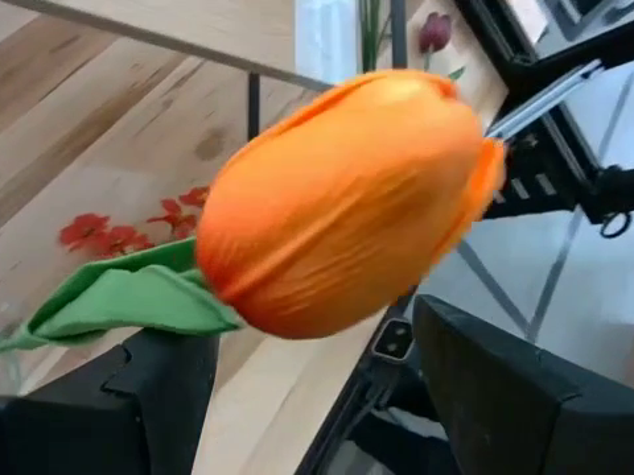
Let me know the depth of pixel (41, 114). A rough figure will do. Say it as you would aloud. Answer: Two hundred ninety millimetres.
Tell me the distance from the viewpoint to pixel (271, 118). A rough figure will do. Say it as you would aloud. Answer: Four hundred two millimetres.
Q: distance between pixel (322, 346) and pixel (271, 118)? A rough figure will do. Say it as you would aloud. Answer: Two hundred twenty-four millimetres.
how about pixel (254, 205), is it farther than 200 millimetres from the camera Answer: No.
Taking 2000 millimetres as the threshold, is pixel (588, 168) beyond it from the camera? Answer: No.
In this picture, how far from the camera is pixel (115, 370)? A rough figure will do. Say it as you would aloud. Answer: Sixty-three millimetres.
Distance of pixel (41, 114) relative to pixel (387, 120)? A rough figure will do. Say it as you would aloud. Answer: Three hundred eight millimetres.
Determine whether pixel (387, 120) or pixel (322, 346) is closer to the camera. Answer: Pixel (387, 120).
